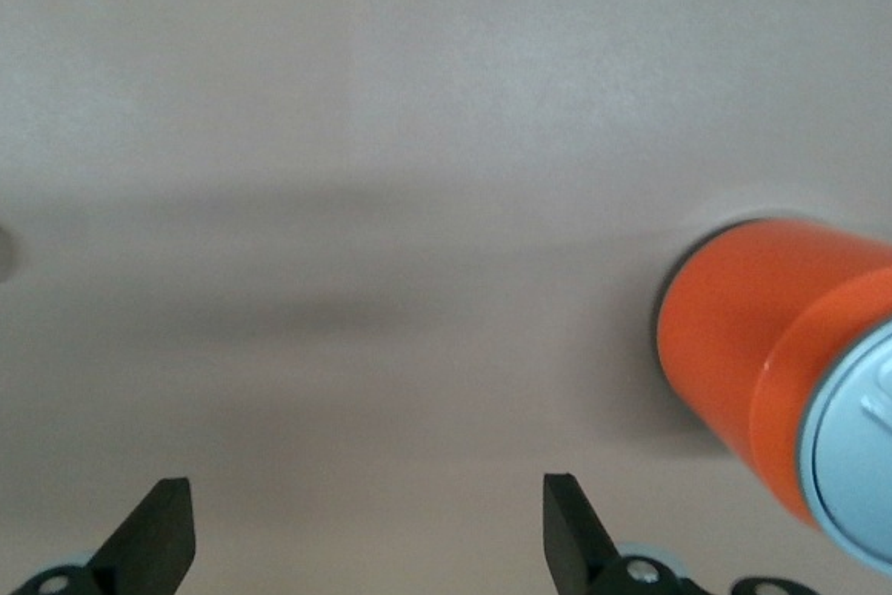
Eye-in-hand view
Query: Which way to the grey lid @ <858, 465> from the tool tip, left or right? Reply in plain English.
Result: From the hand's current position, the grey lid @ <858, 465> is to the right.
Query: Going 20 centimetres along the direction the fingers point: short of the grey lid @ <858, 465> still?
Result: No
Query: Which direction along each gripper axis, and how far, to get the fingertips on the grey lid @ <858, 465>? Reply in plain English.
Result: Measured from the fingertips in the end effector's frame, the grey lid @ <858, 465> lies 24.8 centimetres right, 6.1 centimetres down and 13.7 centimetres forward.
